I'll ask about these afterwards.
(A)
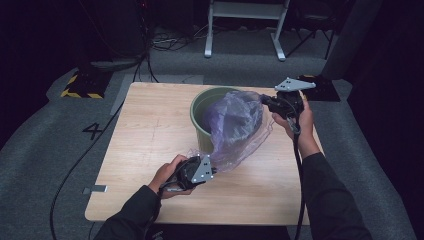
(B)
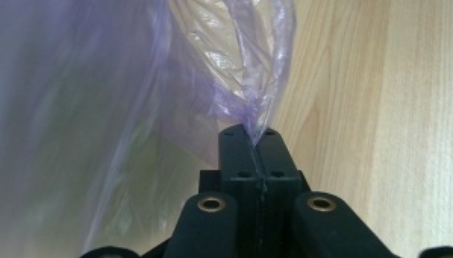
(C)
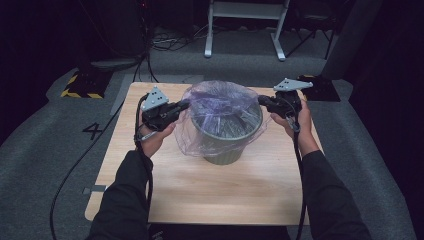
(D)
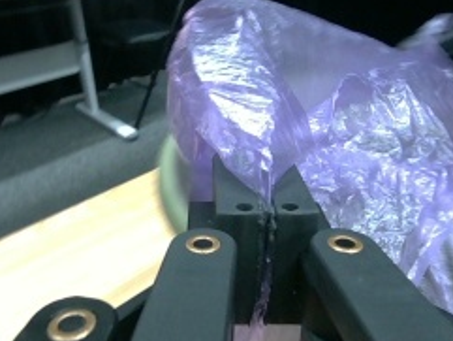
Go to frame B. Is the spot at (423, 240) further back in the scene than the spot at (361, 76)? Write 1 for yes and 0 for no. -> 0
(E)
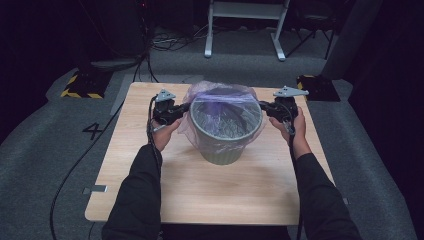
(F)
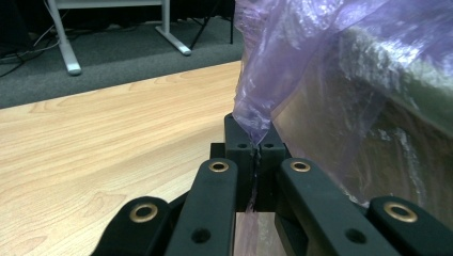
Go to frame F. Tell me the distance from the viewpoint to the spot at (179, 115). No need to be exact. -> 325 millimetres
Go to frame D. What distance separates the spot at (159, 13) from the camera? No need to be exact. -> 2249 millimetres
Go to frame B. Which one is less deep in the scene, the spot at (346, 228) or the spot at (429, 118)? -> The spot at (346, 228)
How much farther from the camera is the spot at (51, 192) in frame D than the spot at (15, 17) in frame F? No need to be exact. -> 412 millimetres
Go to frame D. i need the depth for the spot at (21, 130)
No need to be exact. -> 1991 millimetres
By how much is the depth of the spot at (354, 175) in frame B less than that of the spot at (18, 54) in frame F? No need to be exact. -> 1212 millimetres
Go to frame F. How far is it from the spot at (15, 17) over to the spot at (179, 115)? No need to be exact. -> 1409 millimetres
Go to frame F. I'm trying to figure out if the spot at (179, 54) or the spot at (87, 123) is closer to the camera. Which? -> The spot at (87, 123)
